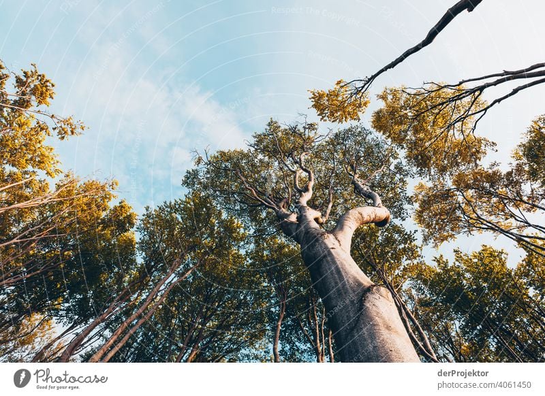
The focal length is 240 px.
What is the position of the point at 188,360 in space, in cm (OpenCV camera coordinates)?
(-362, 703, 1051)

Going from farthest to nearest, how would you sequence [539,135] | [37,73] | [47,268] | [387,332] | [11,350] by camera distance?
1. [11,350]
2. [47,268]
3. [539,135]
4. [37,73]
5. [387,332]

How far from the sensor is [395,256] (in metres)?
10.4

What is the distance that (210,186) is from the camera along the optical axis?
10789 mm

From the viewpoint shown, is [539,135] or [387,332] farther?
[539,135]

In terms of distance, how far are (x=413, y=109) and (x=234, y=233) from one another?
8.79 m

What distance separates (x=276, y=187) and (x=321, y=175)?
2.14 metres

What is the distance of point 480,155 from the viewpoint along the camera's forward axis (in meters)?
6.86

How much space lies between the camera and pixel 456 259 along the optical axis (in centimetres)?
1170

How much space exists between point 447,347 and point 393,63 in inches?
584

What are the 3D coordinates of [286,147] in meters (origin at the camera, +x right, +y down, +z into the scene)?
(0.57, -2.03, 9.90)

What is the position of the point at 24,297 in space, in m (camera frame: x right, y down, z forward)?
(-11.44, 4.60, 11.23)

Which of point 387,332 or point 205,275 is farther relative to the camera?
point 205,275

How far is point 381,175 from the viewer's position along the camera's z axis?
10.3 meters

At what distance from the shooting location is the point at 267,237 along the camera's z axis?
1235 cm

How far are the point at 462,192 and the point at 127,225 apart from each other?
1344cm

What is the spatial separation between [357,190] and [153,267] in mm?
10187

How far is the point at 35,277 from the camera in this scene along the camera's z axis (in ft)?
36.0

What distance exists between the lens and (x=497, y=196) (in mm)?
7910

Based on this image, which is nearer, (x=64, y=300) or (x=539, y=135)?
(x=539, y=135)

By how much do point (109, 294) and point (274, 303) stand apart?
327 inches

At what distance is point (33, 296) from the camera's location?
11383 millimetres

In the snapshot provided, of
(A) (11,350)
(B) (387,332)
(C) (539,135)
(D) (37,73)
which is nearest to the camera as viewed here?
(B) (387,332)
